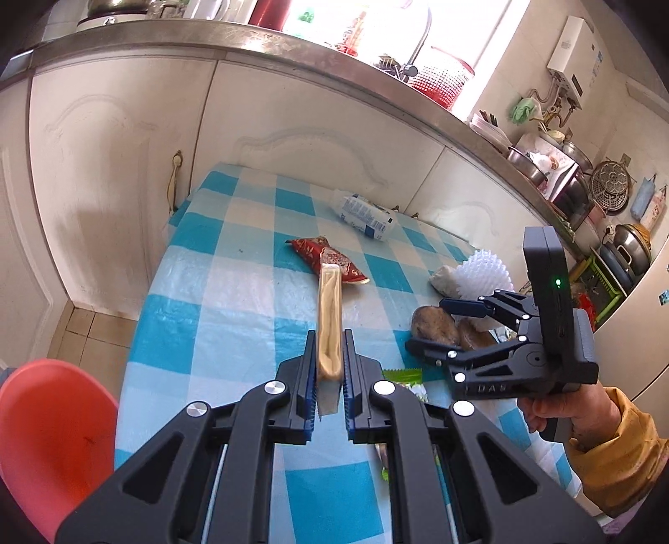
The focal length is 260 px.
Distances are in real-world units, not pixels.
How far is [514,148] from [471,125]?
0.246 meters

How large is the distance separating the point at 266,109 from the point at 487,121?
2.791 ft

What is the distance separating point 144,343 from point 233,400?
7.0cm

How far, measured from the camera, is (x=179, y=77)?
0.233 metres

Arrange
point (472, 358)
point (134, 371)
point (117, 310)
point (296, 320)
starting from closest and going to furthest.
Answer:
point (134, 371) < point (472, 358) < point (296, 320) < point (117, 310)

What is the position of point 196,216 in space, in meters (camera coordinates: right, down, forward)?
(-0.141, -0.060, 0.238)

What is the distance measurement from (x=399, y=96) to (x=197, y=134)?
0.306 meters

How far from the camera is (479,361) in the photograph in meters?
0.159

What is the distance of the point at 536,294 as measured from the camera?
0.405 ft

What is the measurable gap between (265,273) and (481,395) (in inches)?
7.85

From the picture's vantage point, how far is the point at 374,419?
66mm

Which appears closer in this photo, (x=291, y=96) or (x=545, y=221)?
(x=291, y=96)

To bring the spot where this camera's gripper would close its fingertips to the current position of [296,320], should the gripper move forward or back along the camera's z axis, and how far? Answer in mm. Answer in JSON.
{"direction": "forward", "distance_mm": 69}

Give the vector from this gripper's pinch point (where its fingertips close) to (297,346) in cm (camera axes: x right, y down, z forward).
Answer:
(-2.4, 1.8, 5.2)

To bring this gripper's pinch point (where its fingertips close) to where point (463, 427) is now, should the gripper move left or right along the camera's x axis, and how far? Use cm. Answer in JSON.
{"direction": "right", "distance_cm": 3.6}

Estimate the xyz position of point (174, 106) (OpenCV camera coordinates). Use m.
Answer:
(-0.227, -0.244, 0.263)

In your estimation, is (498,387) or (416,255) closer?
(498,387)

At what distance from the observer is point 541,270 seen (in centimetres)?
11.6

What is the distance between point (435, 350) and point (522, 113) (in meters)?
1.216

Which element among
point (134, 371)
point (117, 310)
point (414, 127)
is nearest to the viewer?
point (134, 371)

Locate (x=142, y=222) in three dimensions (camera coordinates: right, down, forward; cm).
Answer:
(-35.6, -9.7, 38.3)

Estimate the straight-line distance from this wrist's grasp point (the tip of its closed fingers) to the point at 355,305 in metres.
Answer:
0.113

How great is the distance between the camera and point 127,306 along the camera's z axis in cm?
53.3

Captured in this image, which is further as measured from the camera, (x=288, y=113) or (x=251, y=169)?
(x=251, y=169)

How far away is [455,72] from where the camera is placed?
614 millimetres

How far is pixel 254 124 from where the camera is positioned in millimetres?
320

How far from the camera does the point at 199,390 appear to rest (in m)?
0.128
